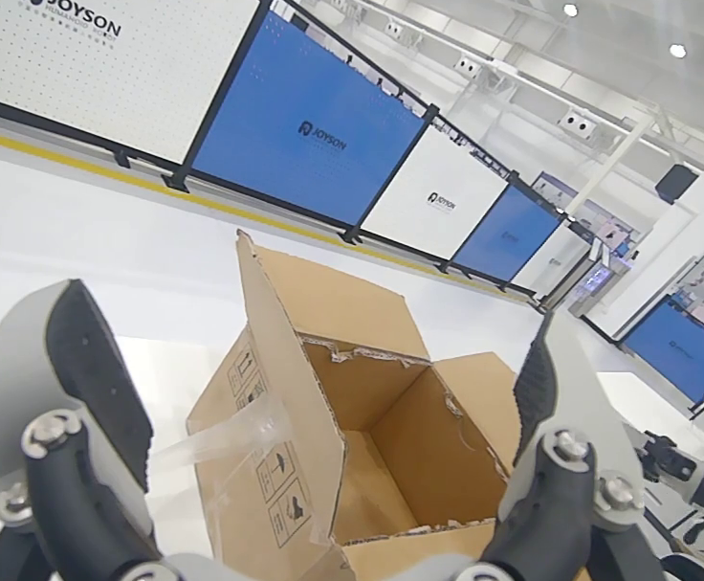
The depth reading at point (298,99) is 103.7in.
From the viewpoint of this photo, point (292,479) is 14.1in away.
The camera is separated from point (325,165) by 120.2in.
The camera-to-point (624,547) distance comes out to 3.9in.
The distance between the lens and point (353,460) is 25.2in.
